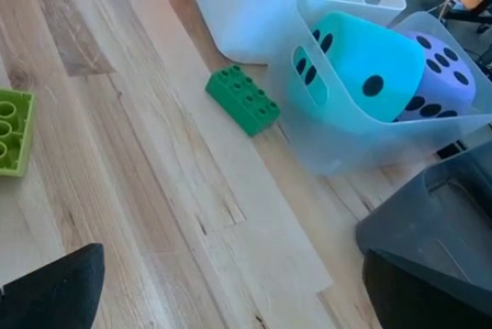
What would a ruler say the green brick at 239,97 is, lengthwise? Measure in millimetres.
It's about 67 mm long.
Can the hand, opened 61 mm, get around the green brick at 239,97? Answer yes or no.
Yes.
